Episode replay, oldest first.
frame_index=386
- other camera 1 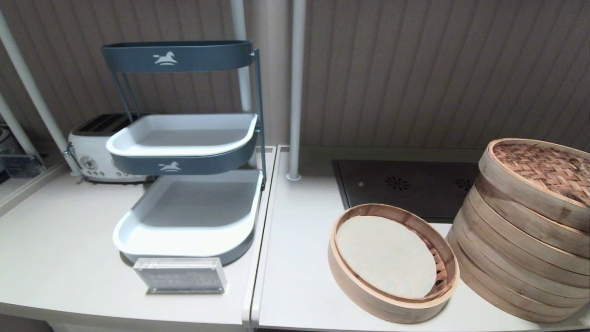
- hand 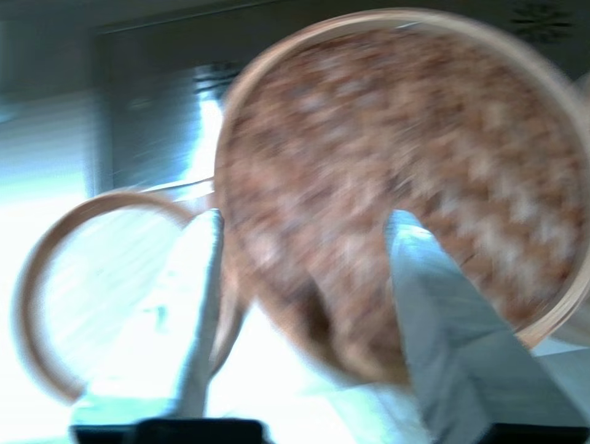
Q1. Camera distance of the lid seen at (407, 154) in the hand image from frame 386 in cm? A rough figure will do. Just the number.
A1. 28

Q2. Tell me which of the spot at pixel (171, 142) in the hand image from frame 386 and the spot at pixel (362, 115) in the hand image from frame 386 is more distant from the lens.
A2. spot at pixel (171, 142) in the hand image from frame 386

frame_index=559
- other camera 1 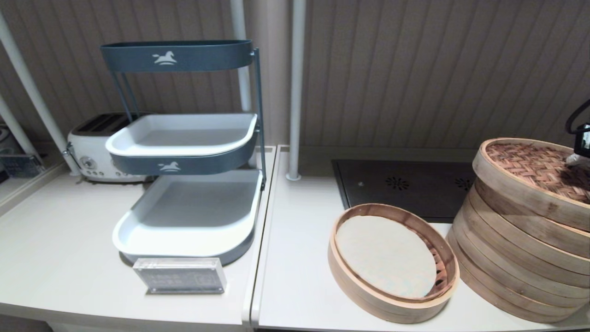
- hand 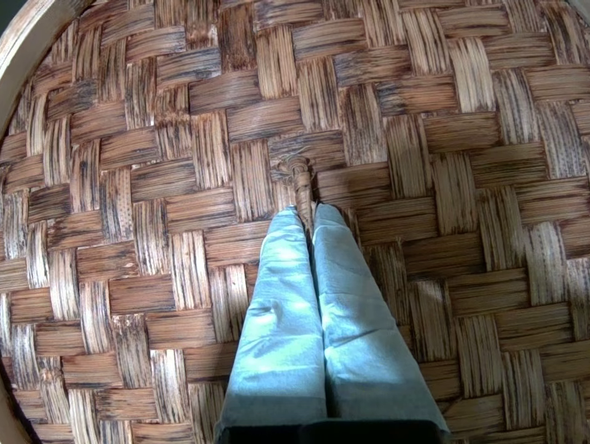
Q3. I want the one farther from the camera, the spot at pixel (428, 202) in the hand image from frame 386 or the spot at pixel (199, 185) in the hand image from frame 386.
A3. spot at pixel (199, 185) in the hand image from frame 386

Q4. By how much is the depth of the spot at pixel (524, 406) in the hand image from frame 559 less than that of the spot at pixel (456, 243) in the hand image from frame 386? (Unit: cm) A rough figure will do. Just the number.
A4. 13

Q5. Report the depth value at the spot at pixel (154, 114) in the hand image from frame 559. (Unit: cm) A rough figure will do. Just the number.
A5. 14

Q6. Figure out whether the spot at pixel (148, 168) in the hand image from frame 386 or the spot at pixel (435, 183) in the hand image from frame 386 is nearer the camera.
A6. spot at pixel (435, 183) in the hand image from frame 386

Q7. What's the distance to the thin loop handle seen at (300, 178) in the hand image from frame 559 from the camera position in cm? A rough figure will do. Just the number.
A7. 14

